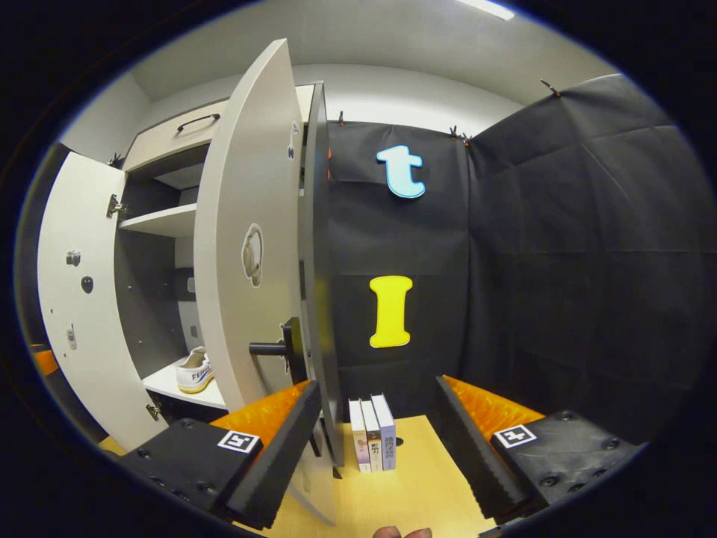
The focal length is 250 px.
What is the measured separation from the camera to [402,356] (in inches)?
35.30

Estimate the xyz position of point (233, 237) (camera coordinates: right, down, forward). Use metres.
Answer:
(-0.080, -0.023, 0.137)

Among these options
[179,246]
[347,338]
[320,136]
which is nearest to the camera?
[320,136]

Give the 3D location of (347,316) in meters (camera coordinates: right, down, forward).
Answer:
(-0.042, 0.201, 0.878)

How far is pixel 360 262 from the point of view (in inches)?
34.64

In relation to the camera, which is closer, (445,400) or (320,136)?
(445,400)

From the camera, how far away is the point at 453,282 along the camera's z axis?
90.8 cm

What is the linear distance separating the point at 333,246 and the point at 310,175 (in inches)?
20.54

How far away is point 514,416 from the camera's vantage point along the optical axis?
7.0 centimetres

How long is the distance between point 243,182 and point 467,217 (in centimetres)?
96.0

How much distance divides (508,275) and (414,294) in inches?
14.39

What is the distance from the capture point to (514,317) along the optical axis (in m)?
0.69

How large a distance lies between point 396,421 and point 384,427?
39.9 centimetres

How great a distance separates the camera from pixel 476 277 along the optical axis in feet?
2.89

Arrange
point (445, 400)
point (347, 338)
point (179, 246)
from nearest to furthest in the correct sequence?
point (445, 400) → point (179, 246) → point (347, 338)

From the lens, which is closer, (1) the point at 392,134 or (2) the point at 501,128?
(2) the point at 501,128

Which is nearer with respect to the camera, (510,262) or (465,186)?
(510,262)

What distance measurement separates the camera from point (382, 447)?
43.4 centimetres

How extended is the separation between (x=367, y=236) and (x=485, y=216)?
0.49 m

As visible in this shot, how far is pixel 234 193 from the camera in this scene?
13.3cm

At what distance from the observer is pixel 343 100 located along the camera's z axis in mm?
916

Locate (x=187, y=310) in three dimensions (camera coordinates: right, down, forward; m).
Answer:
(-0.542, 0.142, 0.602)

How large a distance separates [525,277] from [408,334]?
504 mm
